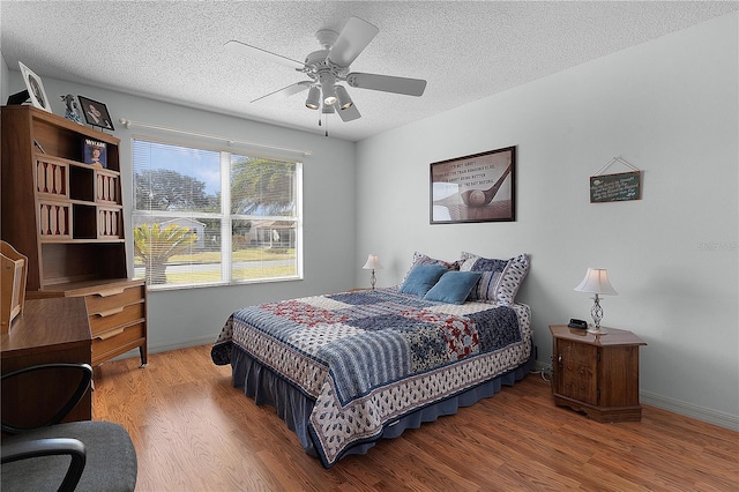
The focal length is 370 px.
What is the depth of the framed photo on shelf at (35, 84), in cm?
282.0
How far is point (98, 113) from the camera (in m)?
3.29
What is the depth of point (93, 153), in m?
3.23
